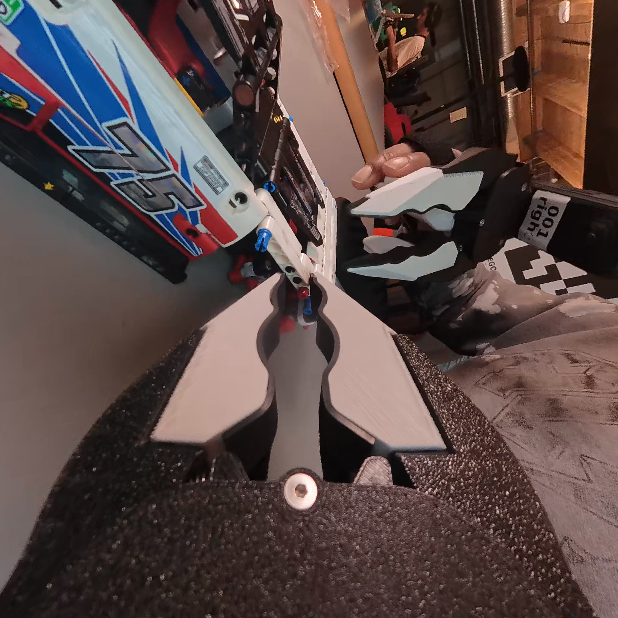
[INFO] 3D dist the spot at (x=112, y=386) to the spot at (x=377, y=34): 2986 millimetres
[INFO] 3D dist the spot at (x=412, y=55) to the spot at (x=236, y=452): 4247 millimetres
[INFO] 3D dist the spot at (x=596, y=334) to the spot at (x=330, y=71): 522 millimetres
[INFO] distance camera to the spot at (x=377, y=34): 2155 millimetres
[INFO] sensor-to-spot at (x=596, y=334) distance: 300 millimetres
